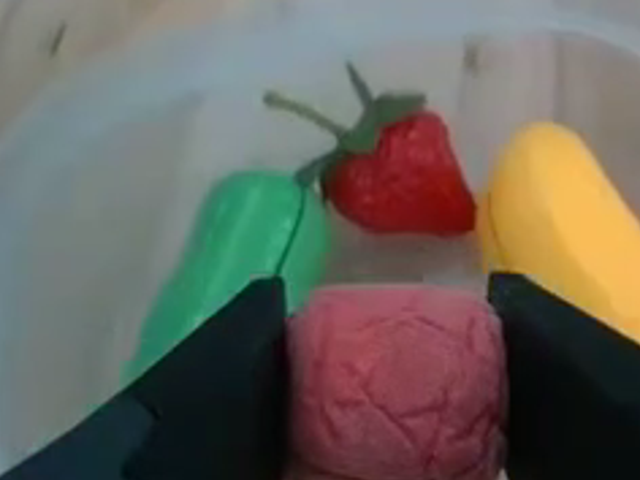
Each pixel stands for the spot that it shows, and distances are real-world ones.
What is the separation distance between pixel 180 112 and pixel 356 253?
0.069 metres

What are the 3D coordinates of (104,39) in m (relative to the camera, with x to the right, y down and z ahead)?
(-0.064, -0.060, 0.256)

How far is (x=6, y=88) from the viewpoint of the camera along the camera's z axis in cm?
24.8

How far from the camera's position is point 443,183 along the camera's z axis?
194mm

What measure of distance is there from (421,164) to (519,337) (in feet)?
0.335

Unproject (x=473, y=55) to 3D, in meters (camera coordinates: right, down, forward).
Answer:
(0.044, -0.053, 0.250)

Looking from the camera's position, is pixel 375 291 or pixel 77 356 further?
pixel 77 356

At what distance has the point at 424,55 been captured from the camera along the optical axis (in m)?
0.250

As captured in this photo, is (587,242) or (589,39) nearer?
(587,242)

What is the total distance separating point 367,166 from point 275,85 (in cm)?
6.6

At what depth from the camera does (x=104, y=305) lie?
0.702ft

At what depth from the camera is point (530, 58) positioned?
0.815 ft

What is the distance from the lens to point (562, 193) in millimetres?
181

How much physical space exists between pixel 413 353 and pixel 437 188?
0.106 m

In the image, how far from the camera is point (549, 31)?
0.247m

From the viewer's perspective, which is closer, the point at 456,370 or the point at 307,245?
the point at 456,370

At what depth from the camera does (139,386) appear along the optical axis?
77mm

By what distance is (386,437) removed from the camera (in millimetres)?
90

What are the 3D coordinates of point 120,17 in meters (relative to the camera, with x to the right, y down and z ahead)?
(-0.060, -0.067, 0.260)

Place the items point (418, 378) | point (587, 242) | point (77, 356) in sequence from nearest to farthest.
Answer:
point (418, 378), point (587, 242), point (77, 356)

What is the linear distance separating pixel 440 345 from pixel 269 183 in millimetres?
103

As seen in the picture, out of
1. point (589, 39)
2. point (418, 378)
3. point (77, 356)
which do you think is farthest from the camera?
point (589, 39)
